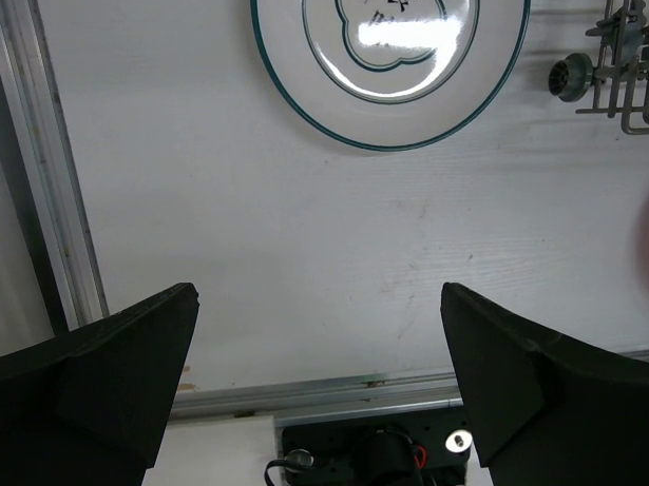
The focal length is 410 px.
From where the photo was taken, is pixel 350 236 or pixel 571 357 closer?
pixel 571 357

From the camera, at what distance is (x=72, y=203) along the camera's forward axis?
33.9 centimetres

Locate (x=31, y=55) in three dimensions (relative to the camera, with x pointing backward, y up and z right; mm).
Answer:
(-306, 138, -216)

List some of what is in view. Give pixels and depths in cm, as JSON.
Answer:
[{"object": "white plate", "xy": [394, 73], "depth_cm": 31.7}]

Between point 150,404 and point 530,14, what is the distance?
373mm

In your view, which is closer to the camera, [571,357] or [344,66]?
[571,357]

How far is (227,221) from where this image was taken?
0.350m

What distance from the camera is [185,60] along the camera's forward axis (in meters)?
0.312

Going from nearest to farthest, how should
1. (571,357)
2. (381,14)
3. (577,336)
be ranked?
(571,357)
(381,14)
(577,336)

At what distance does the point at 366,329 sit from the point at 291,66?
237 mm

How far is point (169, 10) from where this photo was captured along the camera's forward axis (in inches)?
11.86

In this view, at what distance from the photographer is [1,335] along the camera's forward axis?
361mm

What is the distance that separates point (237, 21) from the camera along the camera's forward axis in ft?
1.007

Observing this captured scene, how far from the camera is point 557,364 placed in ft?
0.242

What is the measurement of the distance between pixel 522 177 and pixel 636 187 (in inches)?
4.50

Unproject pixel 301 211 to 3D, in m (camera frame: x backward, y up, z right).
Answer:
(-0.353, 0.027, -0.020)

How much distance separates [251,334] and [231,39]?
24.8 centimetres

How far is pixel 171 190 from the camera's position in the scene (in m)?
0.339
